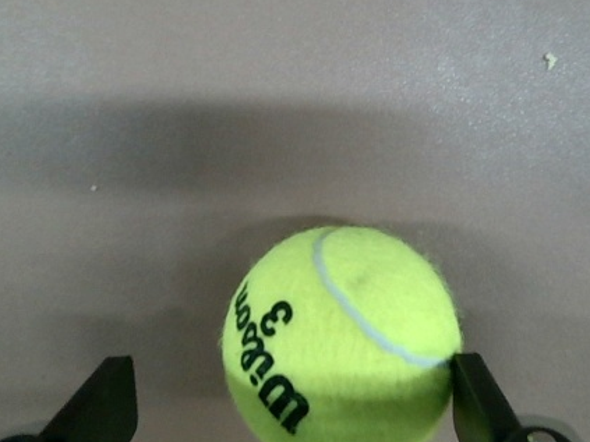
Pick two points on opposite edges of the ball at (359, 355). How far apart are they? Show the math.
True span ≈ 6.2 cm
Endpoints: (225, 324), (450, 377)
Span in pixels = √((450 - 225)² + (377 - 324)²) = 231 px
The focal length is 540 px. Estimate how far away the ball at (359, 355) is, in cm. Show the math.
Depth = focal length · true span / span in pixels = 540 · 6.2 / 231 = 14.5 cm
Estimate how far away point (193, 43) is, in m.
0.176
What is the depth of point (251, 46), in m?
0.175
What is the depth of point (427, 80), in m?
0.173
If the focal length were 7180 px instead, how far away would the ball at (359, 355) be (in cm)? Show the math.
Depth = focal length · true span / span in pixels = 7180 · 6.2 / 231 = 192.7 cm
